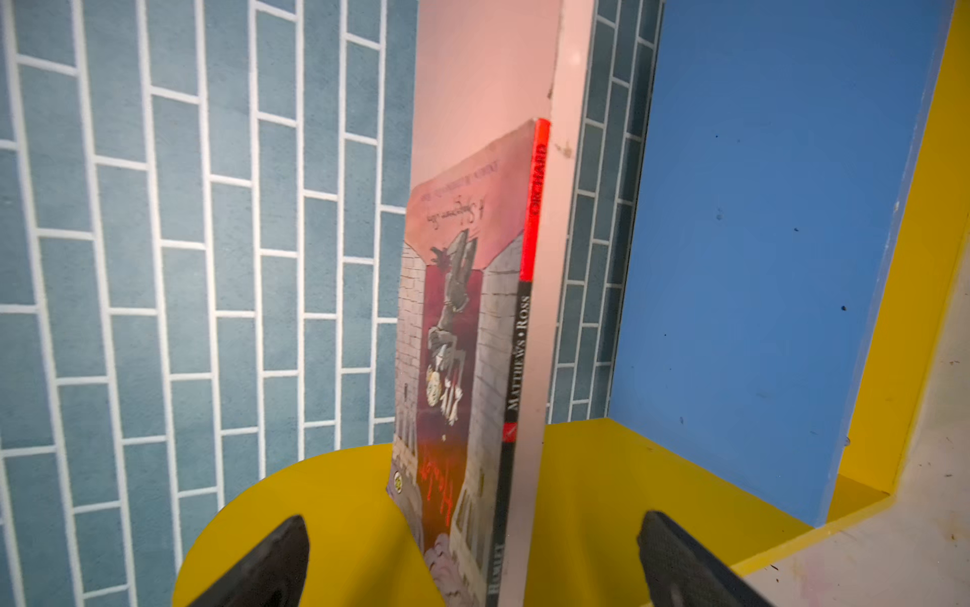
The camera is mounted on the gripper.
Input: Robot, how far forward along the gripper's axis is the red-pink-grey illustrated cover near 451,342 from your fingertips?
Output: about 0.070 metres
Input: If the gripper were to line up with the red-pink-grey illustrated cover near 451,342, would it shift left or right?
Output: left
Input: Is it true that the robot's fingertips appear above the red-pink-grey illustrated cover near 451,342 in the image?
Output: no
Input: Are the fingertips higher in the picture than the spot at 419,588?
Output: yes
